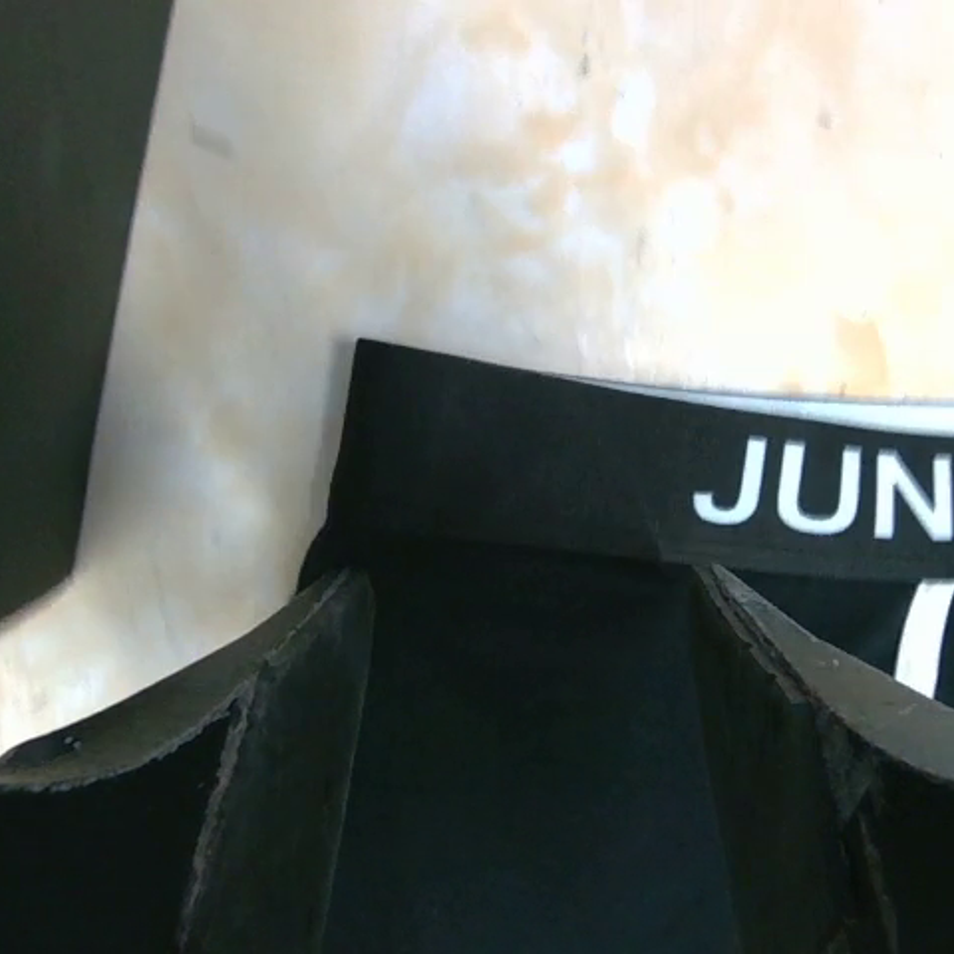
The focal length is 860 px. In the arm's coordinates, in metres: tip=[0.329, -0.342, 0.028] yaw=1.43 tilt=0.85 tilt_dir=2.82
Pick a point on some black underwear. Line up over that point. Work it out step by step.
Black underwear: at (533, 487)
Spot straight below the gripper: (517, 581)
Gap right in the picture ≈ 0.003 m
Gap up in the picture ≈ 0.017 m
Picture right, in the arm's axes = (cos(yaw), sin(yaw)) = (cos(1.43), sin(1.43)) = (0.140, 0.990)
Picture up, in the arm's axes = (-sin(yaw), cos(yaw)) = (-0.990, 0.140)
Move = gap right * picture right + gap up * picture up = 0.003 * (0.140, 0.990) + 0.017 * (-0.990, 0.140) = (-0.016, 0.005) m
New position = tip + move = (0.329, -0.342) + (-0.016, 0.005) = (0.313, -0.337) m
Distance to move = sqrt((-0.016)^2 + 0.005^2) = 0.017 m
Lined up to begin with (within 0.02 m)? 0.017 < 0.02, so yes
